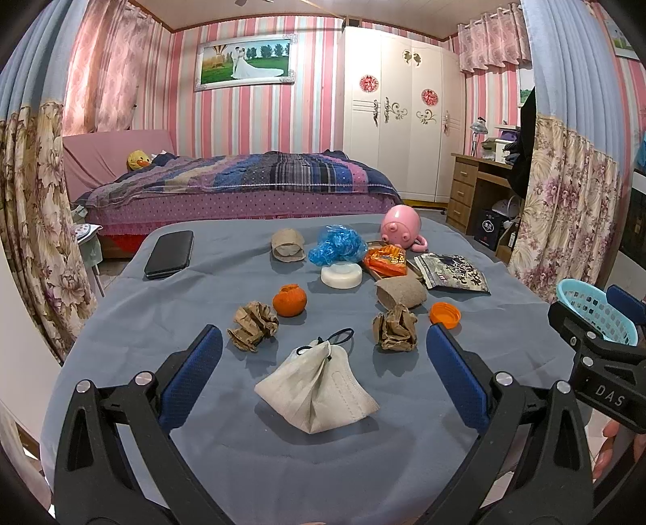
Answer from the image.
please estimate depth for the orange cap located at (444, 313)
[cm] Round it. 28 cm
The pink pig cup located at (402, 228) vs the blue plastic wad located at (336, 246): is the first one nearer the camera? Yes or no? No
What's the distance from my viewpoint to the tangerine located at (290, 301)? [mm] 279 mm
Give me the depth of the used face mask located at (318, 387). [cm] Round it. 18 cm
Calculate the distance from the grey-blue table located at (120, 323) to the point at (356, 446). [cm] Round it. 30 cm
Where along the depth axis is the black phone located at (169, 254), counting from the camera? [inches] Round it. 15 in
